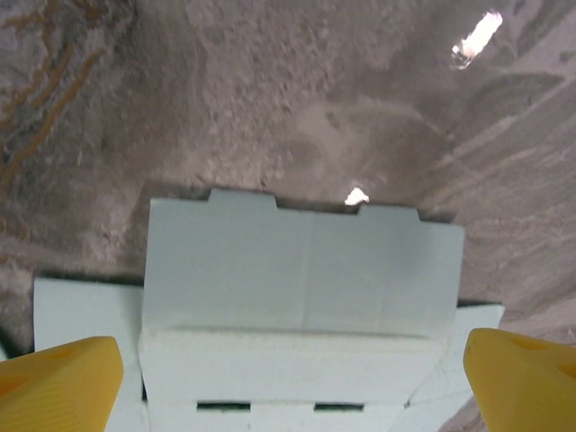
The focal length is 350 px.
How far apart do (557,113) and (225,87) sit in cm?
9.2

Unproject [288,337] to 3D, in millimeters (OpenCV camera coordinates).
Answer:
(0, 38, 109)

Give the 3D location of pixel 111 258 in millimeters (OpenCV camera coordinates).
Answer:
(-58, 14, 114)

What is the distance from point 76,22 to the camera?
7.7cm

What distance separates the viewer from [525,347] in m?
0.078

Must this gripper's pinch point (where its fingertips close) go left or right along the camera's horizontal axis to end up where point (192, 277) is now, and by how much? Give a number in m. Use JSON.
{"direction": "left", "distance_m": 0.029}

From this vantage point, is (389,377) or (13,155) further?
(389,377)

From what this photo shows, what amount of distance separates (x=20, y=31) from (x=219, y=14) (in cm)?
4.4

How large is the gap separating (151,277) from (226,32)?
0.068 metres

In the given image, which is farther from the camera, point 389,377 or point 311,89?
point 389,377

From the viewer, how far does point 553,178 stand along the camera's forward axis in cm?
11.0

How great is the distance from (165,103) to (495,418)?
11.1 cm

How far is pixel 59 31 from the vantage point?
0.078 meters

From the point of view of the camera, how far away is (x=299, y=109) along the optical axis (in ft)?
0.301

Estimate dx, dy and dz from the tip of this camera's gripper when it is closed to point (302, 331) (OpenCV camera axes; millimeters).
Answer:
(3, 0, 16)

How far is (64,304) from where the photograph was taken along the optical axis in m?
0.122

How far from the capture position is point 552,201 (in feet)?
0.376

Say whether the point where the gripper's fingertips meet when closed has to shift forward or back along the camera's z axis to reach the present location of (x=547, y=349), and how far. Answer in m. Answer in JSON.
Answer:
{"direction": "back", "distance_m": 0.017}

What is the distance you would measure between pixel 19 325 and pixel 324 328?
0.112m

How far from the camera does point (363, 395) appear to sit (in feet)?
0.444

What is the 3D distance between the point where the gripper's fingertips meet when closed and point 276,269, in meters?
0.024

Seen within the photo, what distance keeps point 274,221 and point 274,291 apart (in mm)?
21

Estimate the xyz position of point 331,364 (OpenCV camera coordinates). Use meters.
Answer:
(0.014, 0.050, 0.119)

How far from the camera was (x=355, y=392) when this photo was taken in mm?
133
